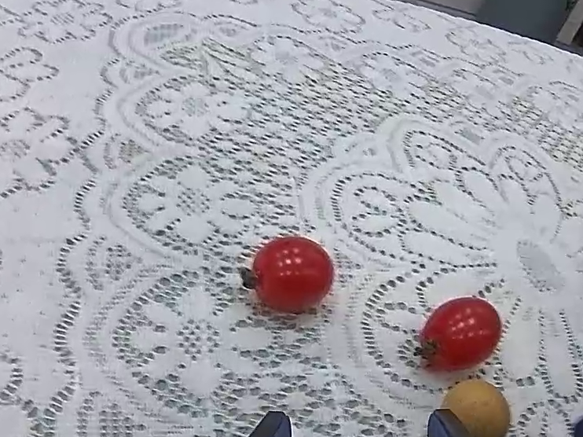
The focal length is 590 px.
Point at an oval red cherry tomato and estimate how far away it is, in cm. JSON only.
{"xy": [289, 273], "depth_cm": 22.1}
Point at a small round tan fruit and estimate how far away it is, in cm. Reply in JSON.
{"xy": [477, 404], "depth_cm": 21.1}
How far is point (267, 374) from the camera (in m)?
0.216
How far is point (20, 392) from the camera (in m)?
0.176
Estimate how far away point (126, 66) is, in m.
0.308
